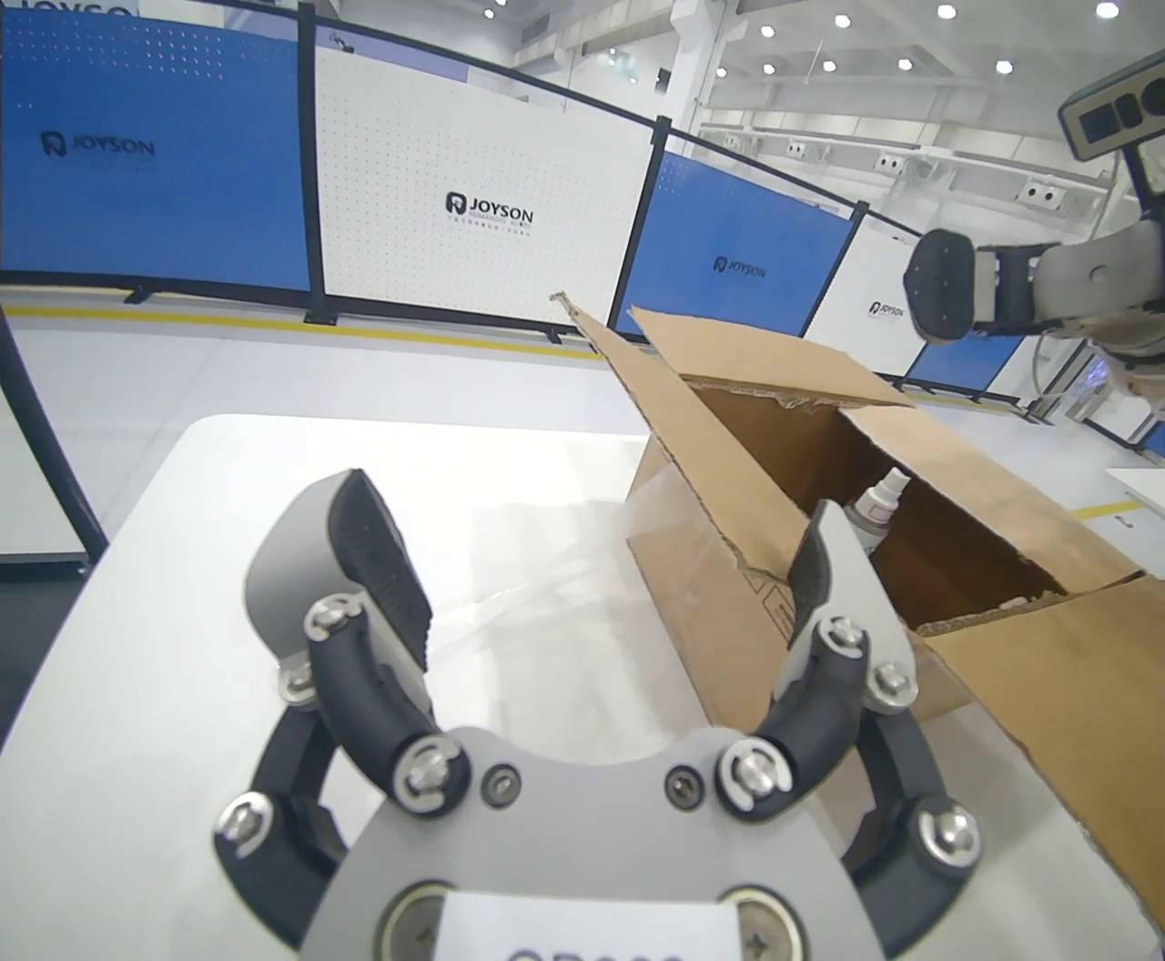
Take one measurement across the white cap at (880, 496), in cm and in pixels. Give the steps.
True span ≈ 4.6 cm
Endpoints: (867, 518), (898, 469)
Span in the image = sqrt((898 - 867)^2 + (518 - 469)^2) = 58 px
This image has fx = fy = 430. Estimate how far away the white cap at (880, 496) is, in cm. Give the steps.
Distance from the camera = focal length * true span / span in the image = 430 * 4.6 / 58 = 34.1 cm
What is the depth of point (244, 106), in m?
1.464
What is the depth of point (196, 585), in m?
0.274
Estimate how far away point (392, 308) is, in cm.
212.5
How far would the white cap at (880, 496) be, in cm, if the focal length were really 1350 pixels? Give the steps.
Distance from the camera = focal length * true span / span in the image = 1350 * 4.6 / 58 = 107.1 cm
